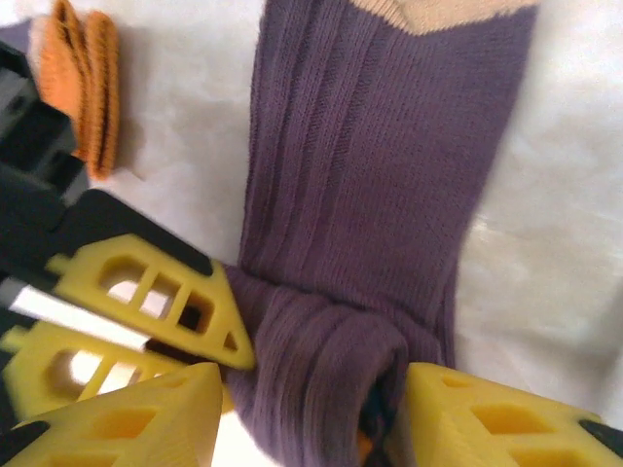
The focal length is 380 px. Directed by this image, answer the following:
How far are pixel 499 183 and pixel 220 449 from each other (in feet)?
0.520

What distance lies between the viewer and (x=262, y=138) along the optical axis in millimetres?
140

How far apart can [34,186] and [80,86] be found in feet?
0.374

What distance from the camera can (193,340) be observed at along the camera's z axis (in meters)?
0.103

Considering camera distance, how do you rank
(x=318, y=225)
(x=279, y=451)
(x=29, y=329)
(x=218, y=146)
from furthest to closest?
(x=218, y=146)
(x=318, y=225)
(x=279, y=451)
(x=29, y=329)

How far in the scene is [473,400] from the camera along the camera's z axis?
7.1 cm

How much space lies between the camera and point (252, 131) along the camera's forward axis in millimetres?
144

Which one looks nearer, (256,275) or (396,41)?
(396,41)

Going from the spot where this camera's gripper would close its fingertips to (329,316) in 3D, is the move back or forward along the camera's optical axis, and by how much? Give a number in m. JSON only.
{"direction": "forward", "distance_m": 0.018}

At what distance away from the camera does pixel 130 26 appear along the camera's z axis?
0.582 ft

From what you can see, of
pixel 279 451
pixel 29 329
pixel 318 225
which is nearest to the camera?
pixel 29 329

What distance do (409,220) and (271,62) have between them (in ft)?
0.245

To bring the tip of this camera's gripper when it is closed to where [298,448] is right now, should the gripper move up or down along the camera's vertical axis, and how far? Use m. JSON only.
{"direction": "down", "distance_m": 0.020}

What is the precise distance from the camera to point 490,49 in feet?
0.361

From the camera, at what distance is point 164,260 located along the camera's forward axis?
102 millimetres

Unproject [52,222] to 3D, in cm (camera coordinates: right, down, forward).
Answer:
(-5.7, -0.3, 8.4)

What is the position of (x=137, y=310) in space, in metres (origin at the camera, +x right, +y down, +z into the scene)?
(-0.043, 0.018, 0.095)

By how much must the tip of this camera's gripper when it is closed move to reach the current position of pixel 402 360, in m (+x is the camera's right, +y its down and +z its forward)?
(0.026, 0.001, 0.018)

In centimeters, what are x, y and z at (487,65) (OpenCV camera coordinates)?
(5.1, -5.0, 11.1)

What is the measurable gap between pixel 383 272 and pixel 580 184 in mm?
60

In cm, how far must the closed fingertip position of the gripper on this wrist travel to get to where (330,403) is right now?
0.8

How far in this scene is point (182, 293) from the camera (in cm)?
10.4

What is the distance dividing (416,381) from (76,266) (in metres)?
0.081

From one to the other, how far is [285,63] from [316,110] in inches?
0.84

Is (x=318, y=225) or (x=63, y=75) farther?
(x=63, y=75)

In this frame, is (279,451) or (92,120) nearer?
(279,451)

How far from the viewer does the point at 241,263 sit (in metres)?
0.145
